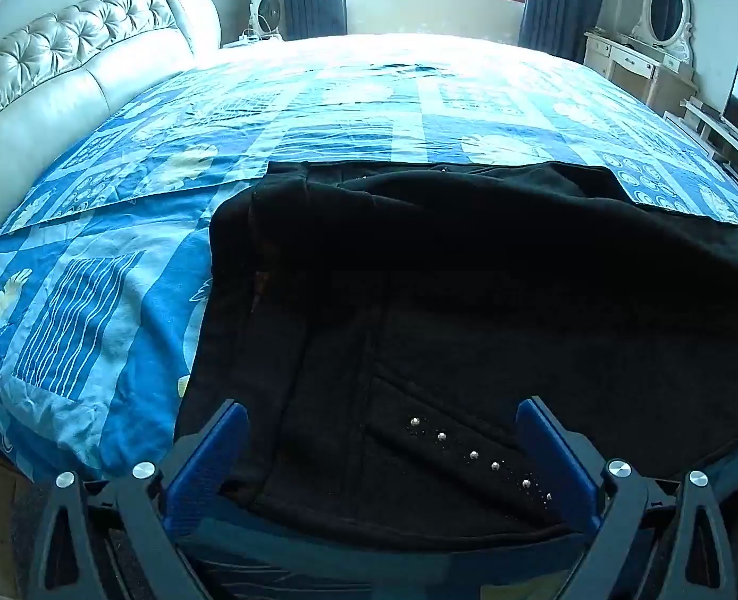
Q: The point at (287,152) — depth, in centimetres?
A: 34.8 centimetres
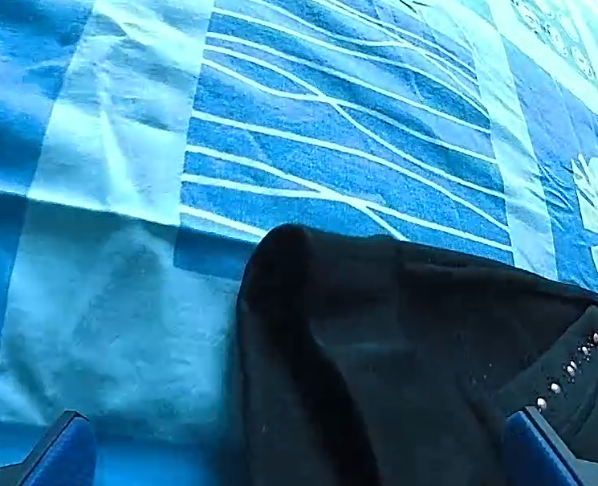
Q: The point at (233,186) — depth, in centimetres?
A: 14.1 centimetres
